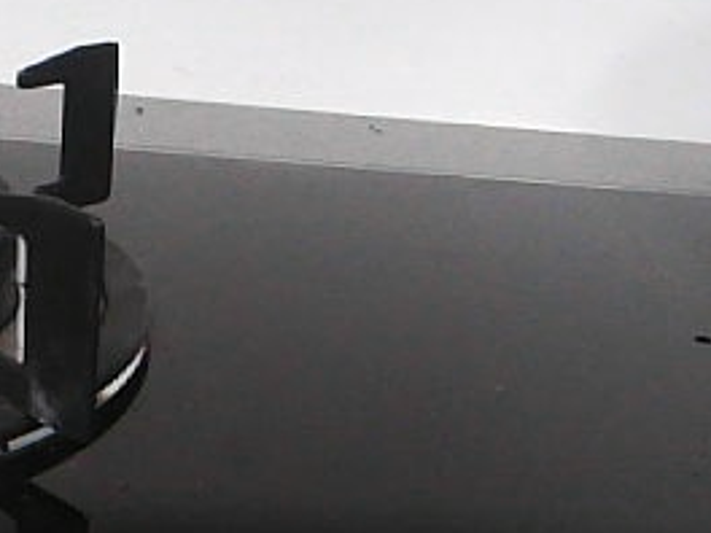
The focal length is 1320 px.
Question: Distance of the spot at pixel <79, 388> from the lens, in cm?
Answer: 26.5 centimetres.

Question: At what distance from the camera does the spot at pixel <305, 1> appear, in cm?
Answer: 57.7 centimetres.

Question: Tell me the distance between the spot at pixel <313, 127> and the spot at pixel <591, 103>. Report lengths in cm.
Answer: 13.1 centimetres.

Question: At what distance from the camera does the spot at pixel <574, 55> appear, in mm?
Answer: 603 millimetres.

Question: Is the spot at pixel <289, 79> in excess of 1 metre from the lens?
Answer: Nope.

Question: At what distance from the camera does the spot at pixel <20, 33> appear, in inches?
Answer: 22.3 inches.

